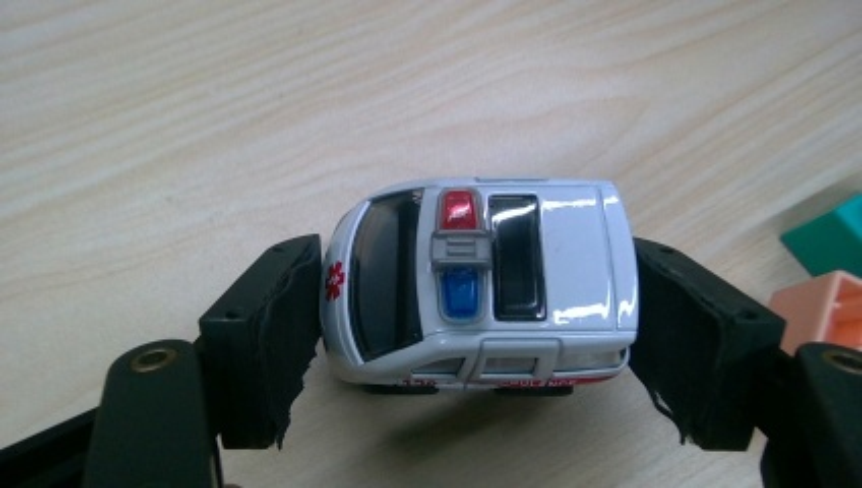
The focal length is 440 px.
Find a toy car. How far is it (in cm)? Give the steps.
Position in the image: (480, 291)
Endpoints: (324, 283), (637, 283)
Size in pixels = 637 - 324 = 313 px
True size ≈ 5.5 cm
Depth = focal length * true size / size in pixels = 440 * 5.5 / 313 = 7.7 cm
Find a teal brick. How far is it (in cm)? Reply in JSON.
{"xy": [824, 242], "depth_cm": 11.1}
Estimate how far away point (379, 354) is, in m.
0.07
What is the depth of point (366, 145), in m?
0.14
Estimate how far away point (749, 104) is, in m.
0.14
